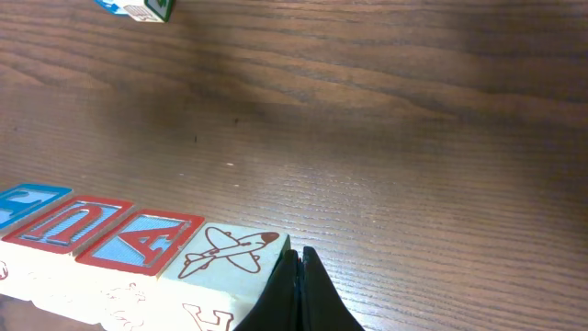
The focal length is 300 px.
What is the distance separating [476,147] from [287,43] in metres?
0.16

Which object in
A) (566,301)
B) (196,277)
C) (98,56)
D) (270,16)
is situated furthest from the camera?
(98,56)

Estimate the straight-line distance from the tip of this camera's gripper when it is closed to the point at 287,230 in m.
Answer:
0.13

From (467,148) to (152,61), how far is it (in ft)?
0.87

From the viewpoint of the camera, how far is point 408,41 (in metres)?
0.22

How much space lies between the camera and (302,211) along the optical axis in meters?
0.22

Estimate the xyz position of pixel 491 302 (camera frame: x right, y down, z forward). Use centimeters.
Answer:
(12.8, 8.8, 18.8)

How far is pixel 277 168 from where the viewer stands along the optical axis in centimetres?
22.9

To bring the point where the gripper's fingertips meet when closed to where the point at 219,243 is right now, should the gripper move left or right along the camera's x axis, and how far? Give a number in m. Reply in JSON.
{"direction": "left", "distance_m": 0.022}

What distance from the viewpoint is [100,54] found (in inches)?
10.99

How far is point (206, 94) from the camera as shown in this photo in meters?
0.25

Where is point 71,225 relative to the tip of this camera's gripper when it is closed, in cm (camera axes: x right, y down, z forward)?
(-7.4, -1.4, 0.5)

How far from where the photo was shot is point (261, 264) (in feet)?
0.28

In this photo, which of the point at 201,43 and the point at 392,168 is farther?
the point at 201,43

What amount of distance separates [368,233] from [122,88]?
9.69 inches

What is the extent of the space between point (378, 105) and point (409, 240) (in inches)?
3.83

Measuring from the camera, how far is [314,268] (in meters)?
0.08

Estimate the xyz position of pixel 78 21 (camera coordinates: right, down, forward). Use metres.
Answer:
(-0.208, -0.140, 0.289)

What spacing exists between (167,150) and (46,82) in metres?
0.16

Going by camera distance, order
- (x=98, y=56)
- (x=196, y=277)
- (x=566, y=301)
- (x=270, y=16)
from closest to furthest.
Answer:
1. (x=196, y=277)
2. (x=566, y=301)
3. (x=270, y=16)
4. (x=98, y=56)

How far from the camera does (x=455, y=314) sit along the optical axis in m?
0.19

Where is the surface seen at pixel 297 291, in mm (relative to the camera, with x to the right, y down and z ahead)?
(1, 31, 72)

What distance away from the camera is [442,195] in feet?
0.66

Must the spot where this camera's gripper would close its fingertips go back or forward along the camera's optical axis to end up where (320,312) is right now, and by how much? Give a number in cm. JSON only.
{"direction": "back", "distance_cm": 3.6}

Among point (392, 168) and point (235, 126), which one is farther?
point (235, 126)

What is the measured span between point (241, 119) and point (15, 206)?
15.3cm
